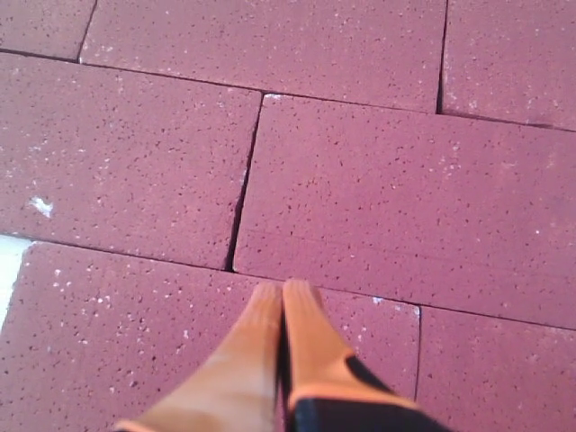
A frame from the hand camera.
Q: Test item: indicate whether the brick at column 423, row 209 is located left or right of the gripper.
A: right
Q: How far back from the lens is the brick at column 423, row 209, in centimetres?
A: around 26.9 cm
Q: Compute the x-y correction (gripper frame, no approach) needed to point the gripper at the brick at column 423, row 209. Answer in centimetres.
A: right: 8.5 cm, then down: 2.9 cm
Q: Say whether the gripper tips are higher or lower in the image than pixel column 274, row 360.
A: higher
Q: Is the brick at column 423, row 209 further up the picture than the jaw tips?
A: yes
